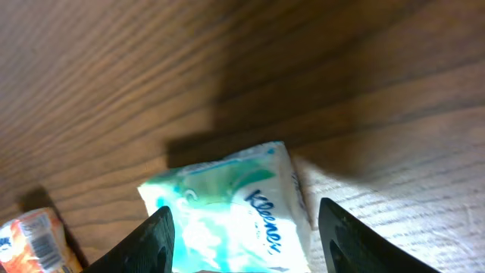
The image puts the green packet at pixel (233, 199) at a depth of ten centimetres.
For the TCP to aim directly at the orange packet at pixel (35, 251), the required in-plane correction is fifteen centimetres to the left and nine centimetres down.
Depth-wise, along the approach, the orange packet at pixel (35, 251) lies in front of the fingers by six centimetres.
